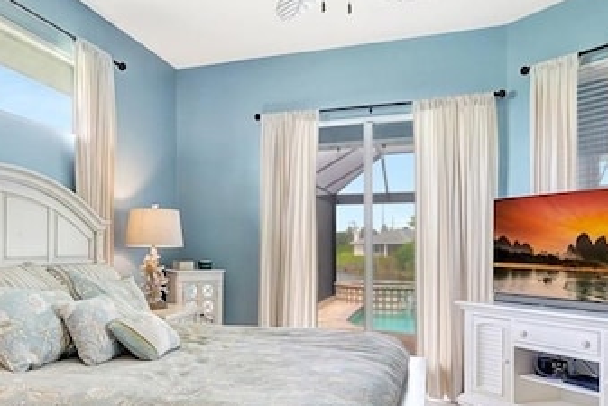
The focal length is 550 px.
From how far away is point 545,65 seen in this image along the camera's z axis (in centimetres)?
438

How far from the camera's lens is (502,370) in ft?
12.9

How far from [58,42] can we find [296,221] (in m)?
2.40

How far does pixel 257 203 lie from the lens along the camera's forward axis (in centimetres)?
502

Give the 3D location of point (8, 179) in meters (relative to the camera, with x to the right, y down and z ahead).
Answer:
(-1.60, -0.13, 2.73)

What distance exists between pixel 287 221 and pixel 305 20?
162 cm

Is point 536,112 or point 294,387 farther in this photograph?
point 536,112

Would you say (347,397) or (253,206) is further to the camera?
(253,206)

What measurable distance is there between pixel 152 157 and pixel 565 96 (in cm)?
313

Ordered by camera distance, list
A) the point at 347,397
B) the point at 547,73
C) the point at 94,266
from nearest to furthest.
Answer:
the point at 347,397 → the point at 94,266 → the point at 547,73

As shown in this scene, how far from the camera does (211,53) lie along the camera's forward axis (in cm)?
489

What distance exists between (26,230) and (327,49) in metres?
3.11

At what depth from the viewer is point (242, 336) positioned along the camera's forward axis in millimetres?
2703

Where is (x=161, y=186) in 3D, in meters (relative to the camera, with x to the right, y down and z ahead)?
(-1.31, -0.15, 4.85)

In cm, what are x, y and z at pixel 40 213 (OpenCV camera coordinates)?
(-154, 6, 297)

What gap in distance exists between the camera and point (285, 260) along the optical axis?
4821 millimetres

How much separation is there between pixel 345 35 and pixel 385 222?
158 centimetres

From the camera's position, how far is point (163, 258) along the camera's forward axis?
4724 millimetres

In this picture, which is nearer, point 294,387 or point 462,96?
point 294,387

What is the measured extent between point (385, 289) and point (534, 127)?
1664mm

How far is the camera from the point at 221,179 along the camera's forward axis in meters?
5.10

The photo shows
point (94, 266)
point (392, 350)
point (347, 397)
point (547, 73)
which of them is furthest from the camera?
point (547, 73)

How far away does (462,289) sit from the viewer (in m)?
4.52
